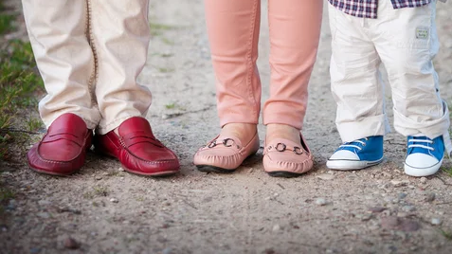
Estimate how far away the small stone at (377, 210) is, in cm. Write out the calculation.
Opposite edges: (370, 210), (387, 208)
Physical span ≈ 3.4 cm
Apparent span = √((387 − 370)² + (210 − 208)²) = 17 px
Focal length ≈ 1300 px
Distance = focal length × physical span / apparent span = 1300 × 3.4 / 17 = 260.0 cm
